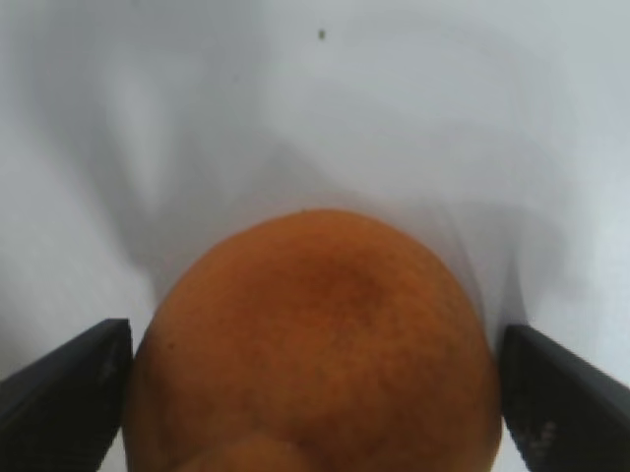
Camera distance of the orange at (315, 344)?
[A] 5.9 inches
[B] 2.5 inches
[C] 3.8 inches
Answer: C
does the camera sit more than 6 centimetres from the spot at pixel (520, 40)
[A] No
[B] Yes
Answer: B
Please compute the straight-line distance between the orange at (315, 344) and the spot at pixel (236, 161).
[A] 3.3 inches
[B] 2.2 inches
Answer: B
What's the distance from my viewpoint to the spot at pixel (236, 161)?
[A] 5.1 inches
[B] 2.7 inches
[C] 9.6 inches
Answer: A
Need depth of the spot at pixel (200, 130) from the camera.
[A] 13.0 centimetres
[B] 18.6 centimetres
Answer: A
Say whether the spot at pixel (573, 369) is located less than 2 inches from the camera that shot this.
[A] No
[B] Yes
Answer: A
